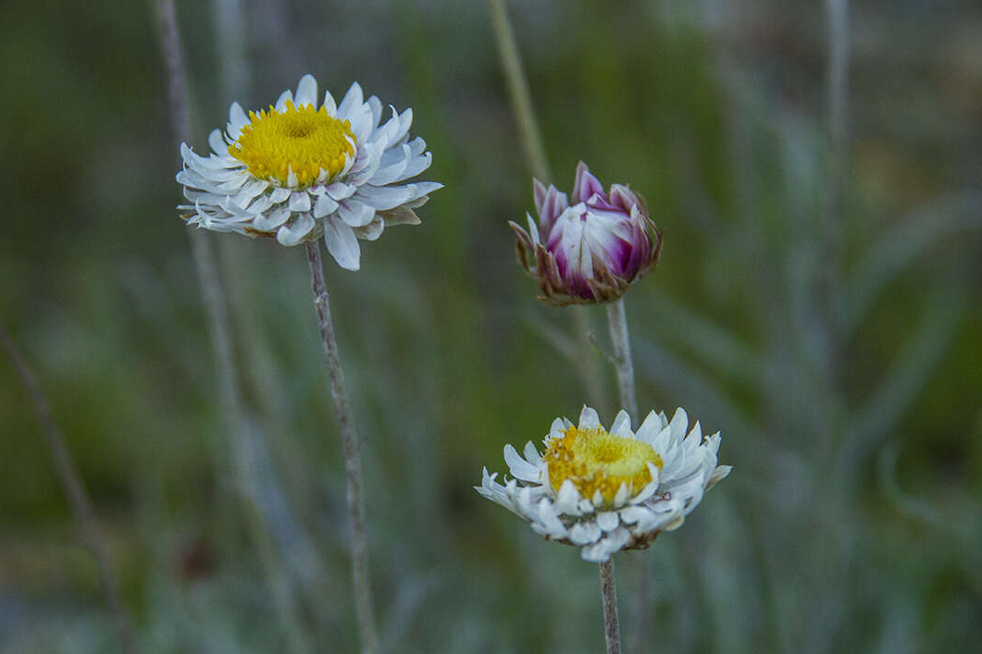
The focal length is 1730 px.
The segment joining the yellow disc floret at 294,144 and the hairy flower stem at 622,357 has a length of 1.9 inches.
The camera depth at the hairy flower stem at 622,357 is 8.6 inches.
The flower bud at 587,241 is at a depth of 8.4 inches.
From where the picture was taken, the white daisy flower at 309,173 is about 8.4 inches away.
